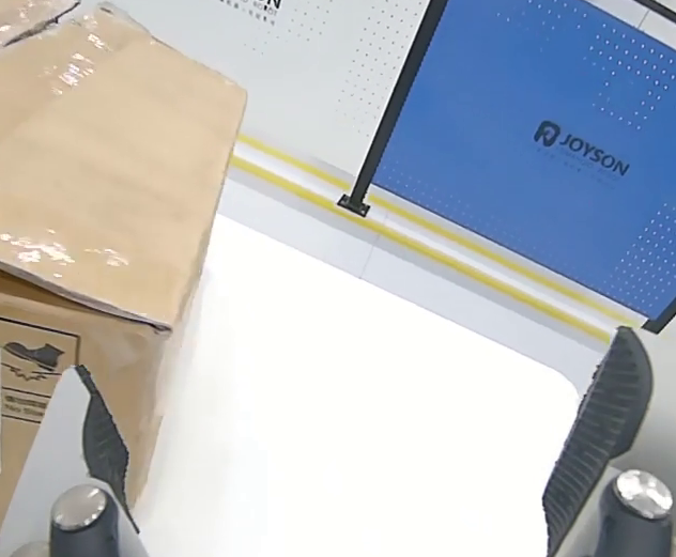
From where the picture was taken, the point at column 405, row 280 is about 1.9 m away.
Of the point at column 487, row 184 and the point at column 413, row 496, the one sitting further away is the point at column 487, row 184.
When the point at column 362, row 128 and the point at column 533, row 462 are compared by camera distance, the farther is the point at column 362, row 128.
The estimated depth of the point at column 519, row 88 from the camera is 2.0 m.
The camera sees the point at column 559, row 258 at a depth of 2.2 m.
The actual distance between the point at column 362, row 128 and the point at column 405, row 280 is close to 0.8 m.
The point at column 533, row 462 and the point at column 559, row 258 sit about 2.0 m from each other.
